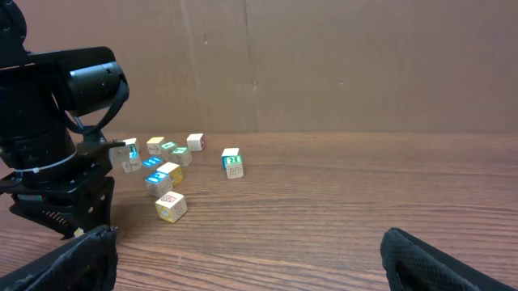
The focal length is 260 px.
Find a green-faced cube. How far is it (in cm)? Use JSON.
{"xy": [235, 160], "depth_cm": 47.2}
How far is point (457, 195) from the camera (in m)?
0.38
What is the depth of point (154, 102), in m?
0.69
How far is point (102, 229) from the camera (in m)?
0.09
